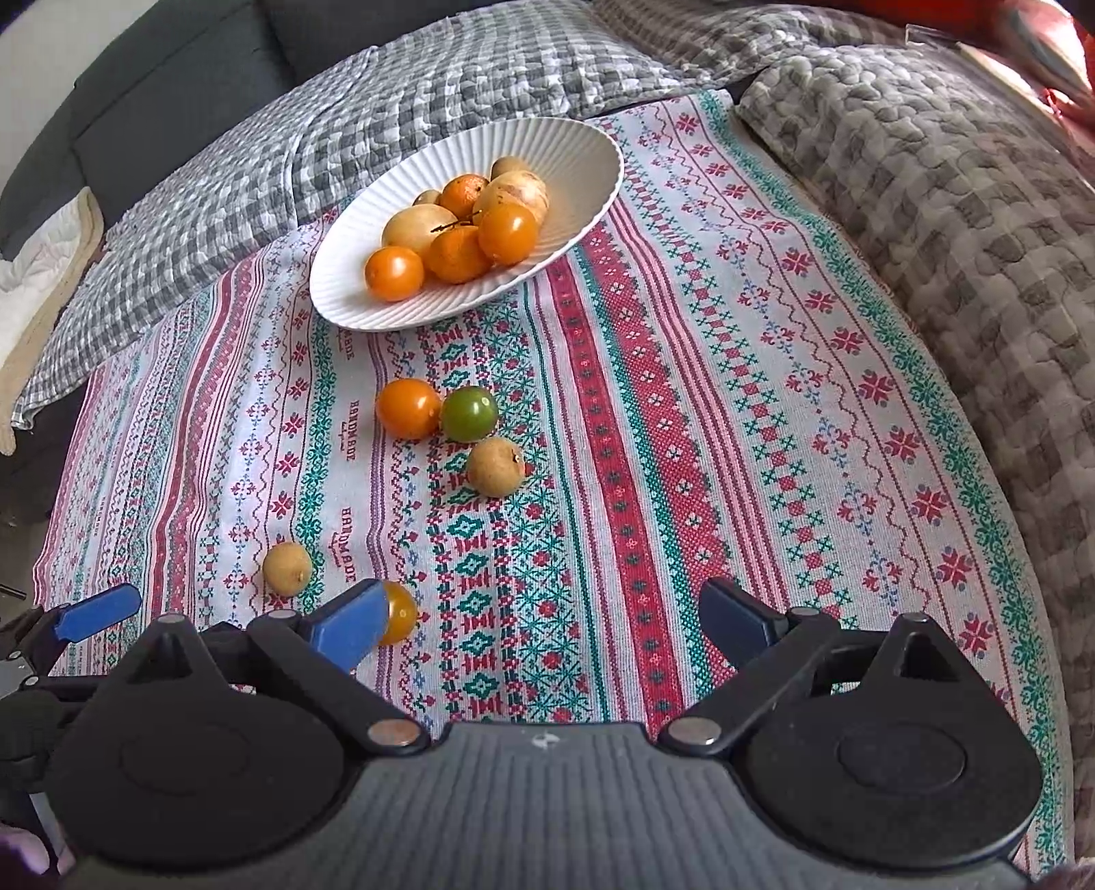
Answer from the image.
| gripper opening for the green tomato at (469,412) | 2.8 cm |
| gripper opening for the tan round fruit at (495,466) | 2.6 cm |
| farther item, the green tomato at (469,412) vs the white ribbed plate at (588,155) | the white ribbed plate |
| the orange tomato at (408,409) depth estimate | 24.0 cm |
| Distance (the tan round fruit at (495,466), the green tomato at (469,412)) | 3.5 cm |
